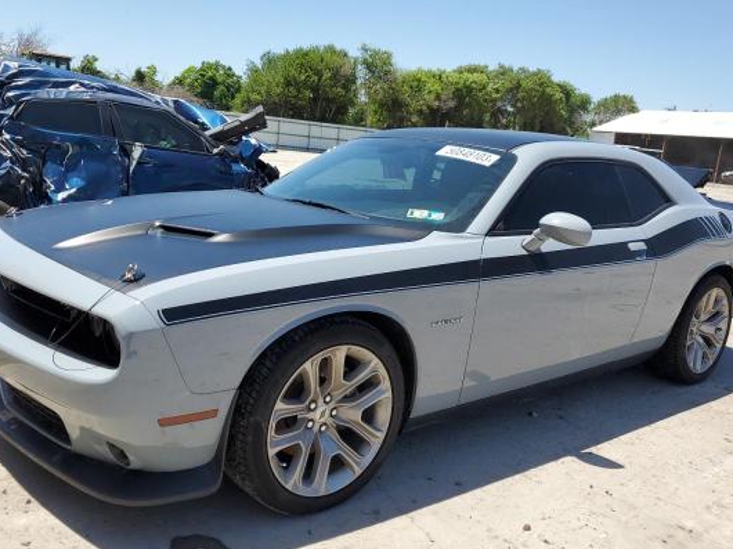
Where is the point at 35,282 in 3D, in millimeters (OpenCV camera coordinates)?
(-1177, 29, 2557)

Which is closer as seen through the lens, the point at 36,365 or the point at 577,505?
the point at 36,365

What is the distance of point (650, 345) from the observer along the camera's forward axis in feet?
14.5

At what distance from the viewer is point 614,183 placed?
415 cm

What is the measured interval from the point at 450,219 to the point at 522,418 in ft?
4.65

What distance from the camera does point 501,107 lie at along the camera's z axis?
231 feet

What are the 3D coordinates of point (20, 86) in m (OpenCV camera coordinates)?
(-3.06, -1.66, 6.38)

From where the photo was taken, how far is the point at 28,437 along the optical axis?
107 inches

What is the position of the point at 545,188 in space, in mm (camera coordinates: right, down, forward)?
(899, -430, 3653)

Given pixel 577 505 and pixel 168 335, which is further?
pixel 577 505

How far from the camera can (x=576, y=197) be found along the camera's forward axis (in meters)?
3.83

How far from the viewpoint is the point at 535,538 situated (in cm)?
291

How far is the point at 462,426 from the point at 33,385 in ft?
7.34

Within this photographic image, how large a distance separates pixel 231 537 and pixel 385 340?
3.10 feet

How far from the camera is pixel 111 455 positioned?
2.44 meters

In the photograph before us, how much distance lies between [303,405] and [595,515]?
1403mm

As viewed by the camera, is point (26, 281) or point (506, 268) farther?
point (506, 268)

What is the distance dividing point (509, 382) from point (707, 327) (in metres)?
2.08

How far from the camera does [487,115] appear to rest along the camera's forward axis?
67.7 m

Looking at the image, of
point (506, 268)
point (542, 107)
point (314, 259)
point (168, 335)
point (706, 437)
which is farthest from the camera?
point (542, 107)

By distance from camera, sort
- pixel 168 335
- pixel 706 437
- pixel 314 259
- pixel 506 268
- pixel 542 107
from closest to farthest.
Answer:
pixel 168 335 < pixel 314 259 < pixel 506 268 < pixel 706 437 < pixel 542 107

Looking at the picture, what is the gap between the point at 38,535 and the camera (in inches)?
101

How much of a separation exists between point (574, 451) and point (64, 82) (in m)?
5.67
